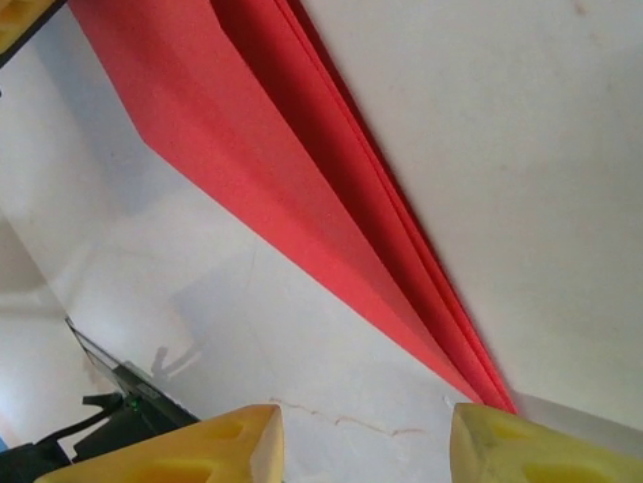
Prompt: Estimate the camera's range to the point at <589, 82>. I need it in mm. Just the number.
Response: 58

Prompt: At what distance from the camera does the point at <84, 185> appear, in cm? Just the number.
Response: 26

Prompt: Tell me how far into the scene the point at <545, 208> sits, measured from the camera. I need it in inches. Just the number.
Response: 3

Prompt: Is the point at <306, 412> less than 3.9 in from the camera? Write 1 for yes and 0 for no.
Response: 0

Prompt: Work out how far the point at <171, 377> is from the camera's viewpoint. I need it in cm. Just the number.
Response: 35

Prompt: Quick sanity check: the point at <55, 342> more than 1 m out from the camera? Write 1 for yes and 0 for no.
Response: 0

